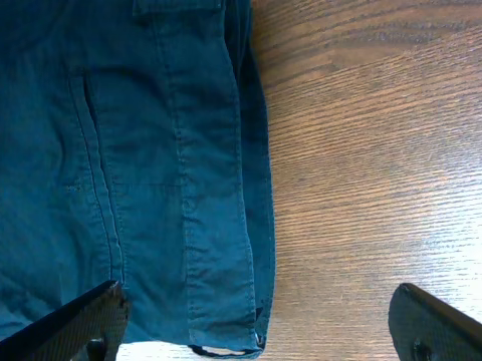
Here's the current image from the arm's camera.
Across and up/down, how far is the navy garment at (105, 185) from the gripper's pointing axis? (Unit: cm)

It's 10.3 cm to the left and 2.3 cm down in the gripper's frame.

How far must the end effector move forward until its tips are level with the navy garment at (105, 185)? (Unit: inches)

4.9 in.

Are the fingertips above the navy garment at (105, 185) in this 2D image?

No.

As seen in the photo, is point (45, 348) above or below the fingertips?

Point (45, 348) appears below the fingertips in the photo.

